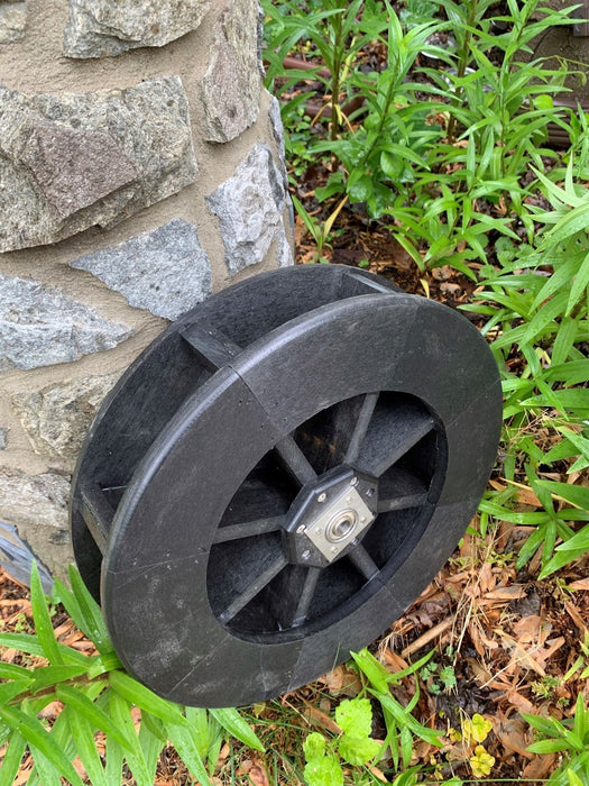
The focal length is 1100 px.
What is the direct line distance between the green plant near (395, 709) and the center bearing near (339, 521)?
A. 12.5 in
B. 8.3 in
A
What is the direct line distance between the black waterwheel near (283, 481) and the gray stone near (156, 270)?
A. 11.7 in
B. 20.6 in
A
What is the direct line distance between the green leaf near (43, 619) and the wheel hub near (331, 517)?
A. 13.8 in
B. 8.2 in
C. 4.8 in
A
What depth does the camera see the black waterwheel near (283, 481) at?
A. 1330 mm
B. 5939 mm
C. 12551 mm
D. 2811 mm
A
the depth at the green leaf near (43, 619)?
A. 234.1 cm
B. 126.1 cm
B
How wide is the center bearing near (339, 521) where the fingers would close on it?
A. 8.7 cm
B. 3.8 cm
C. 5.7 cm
A
